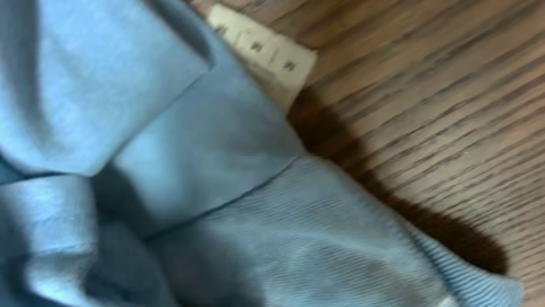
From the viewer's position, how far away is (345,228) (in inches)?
4.39

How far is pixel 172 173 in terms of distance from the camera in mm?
111

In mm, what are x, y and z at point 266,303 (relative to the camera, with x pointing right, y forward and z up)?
(-2, 124, -45)

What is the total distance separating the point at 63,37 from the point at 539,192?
4.91 inches

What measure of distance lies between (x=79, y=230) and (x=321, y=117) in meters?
0.065

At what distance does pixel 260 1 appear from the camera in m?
0.097

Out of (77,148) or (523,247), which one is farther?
(523,247)

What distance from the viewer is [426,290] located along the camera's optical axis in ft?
0.383

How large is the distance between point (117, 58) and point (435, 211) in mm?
92

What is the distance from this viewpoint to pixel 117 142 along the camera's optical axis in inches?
4.04

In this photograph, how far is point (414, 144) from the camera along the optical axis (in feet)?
0.360

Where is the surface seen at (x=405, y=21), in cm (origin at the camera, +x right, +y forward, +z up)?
(3.0, 9.5, 3.0)

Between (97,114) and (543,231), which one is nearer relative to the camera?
(97,114)

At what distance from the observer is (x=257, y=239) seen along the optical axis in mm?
117

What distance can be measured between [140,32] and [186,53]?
0.010 metres

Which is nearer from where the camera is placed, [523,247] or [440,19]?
[440,19]

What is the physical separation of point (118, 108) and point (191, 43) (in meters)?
0.022

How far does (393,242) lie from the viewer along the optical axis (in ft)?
0.370

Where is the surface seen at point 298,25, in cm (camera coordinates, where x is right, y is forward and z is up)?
(0.6, 9.8, 2.9)

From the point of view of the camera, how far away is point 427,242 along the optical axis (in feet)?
0.381
